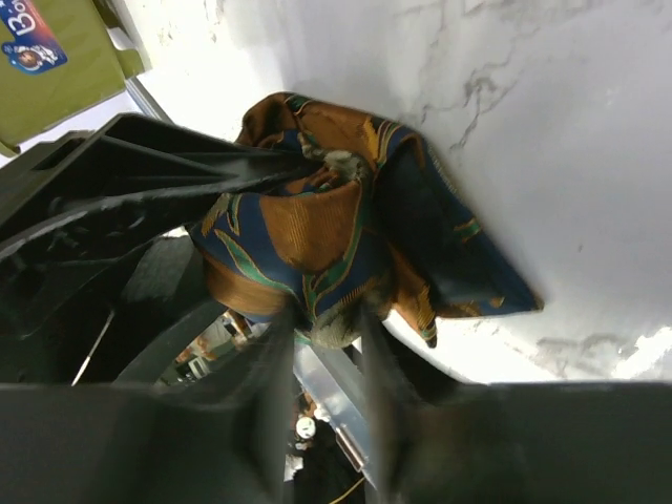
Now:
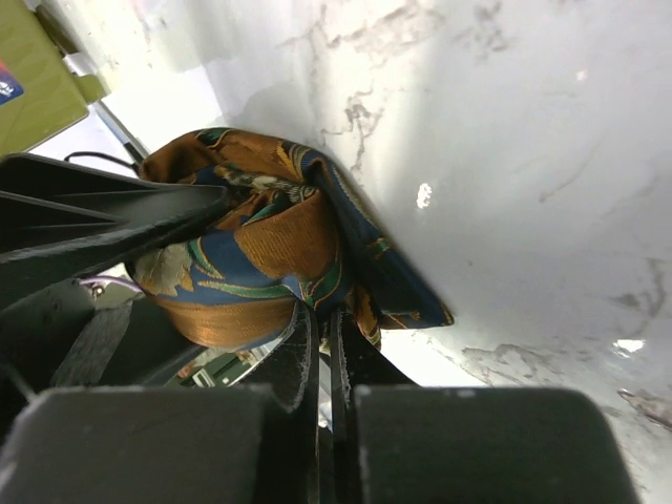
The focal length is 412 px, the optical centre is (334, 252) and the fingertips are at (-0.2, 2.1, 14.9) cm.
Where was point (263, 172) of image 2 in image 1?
[337, 148]
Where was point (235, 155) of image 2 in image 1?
[314, 126]
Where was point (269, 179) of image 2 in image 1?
[344, 154]
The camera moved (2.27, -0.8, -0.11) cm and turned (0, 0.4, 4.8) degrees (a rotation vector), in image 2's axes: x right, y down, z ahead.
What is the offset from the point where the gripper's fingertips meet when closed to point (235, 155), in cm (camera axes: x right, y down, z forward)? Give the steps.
Match in image 1: (314, 126)
Lens distortion: small
Corrected for the turn = (314, 126) rotated by (0, -0.4, -4.8) degrees = (301, 128)
Parallax in x = 301 − 235 = 66 px
Pixels from centre = 301 − 334 = -33 px
Depth = (focal length × move right − pixels from centre × move ahead) ÷ parallax = (412 × 2.27 − (-33) × (-0.11)) ÷ 66 = (935.24 − 3.63) ÷ 66 = 931.61 ÷ 66 = 14.1 cm
Right of the camera = (x − centre x) × depth ÷ focal length = (235 − 334) × 14.1 ÷ 412 = -3.4 cm
Down from the camera = (y − centre y) × depth ÷ focal length = (155 − 252) × 14.1 ÷ 412 = -3.3 cm
From the fingertips = (right, down, depth) − fingertips = (-3.4, -3.3, 14.1) − (-0.2, 2.1, 14.9) = (-3.2, -5.4, -0.8) cm
Is that point where the fingertips would close? no
